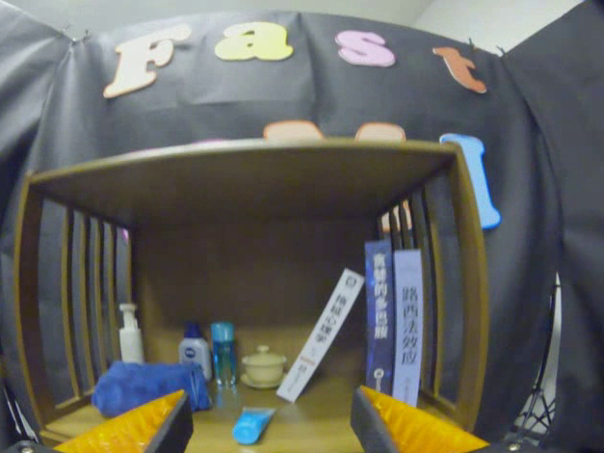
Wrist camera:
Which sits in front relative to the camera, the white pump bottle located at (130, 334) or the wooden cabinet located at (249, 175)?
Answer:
the wooden cabinet
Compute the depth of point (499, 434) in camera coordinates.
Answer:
606 millimeters
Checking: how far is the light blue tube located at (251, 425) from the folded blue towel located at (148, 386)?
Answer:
163 millimeters
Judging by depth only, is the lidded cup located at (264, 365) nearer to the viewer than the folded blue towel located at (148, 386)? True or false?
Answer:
false
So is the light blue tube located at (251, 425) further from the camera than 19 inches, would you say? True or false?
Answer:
false
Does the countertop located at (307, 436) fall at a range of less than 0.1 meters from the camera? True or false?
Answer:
false
